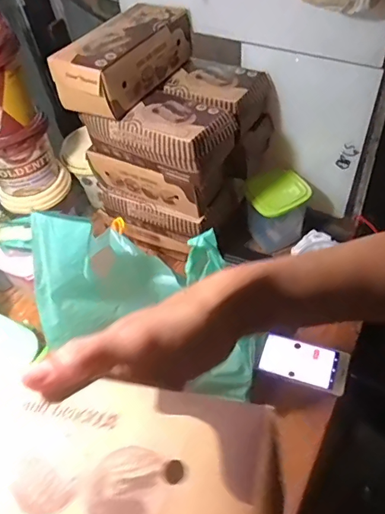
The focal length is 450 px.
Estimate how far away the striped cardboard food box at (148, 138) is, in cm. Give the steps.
Edges: (80, 113), (229, 153)
Physical size across the view ≈ 22.5 cm
Size in pixels = √((229 − 80)² + (153 − 113)²) = 154 px
Depth = focal length × physical size / size in pixels = 450 × 22.5 / 154 = 65.7 cm
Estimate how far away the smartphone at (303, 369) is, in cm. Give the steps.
Edges: (261, 351), (346, 375)
Physical size across the view ≈ 13.2 cm
Size in pixels = √((346 − 261)² + (375 − 351)²) = 88 px
Depth = focal length × physical size / size in pixels = 450 × 13.2 / 88 = 67.5 cm
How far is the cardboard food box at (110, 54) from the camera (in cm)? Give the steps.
Edges: (59, 99), (190, 19)
Physical size across the view ≈ 22.0 cm
Size in pixels = √((190 − 59)² + (99 − 19)²) = 153 px
Depth = focal length × physical size / size in pixels = 450 × 22.0 / 153 = 64.7 cm
